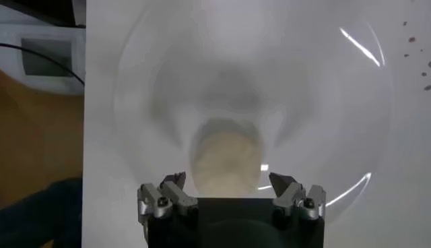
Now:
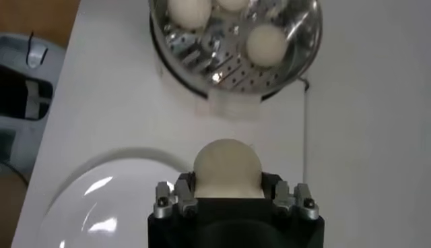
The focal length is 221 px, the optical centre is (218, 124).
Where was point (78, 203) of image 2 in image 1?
[162, 52]
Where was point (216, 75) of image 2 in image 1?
out of view
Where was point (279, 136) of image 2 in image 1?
out of view
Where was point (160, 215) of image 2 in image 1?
on the gripper
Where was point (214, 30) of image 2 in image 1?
out of view
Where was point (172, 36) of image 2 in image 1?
out of view
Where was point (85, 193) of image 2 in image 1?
[171, 35]
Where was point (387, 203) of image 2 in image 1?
out of view
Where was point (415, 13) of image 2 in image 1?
out of view
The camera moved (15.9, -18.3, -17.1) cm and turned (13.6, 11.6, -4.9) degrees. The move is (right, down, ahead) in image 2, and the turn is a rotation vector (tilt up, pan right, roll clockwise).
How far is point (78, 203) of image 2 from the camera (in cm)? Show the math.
Match in image 1: (162, 52)
Lens distortion: small
Without the rotation = (162, 52) rotated by (-13.6, -11.6, 4.9) degrees = (120, 97)
Disparity in y = 97 - 203 = -106 px
Pixels from centre = 97 - 124 = -27 px
Depth = (focal length * move down - pixels from centre * move ahead) / disparity = (221 * (-18.3) - (-27) * (-17.1)) / (-106) = (-4044.3 - 461.7) / (-106) = -4506 / (-106) = 42.5 cm
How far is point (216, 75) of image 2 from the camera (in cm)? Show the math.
Match in image 1: out of view, so can't triangulate
Estimated depth ~ 39.8 cm
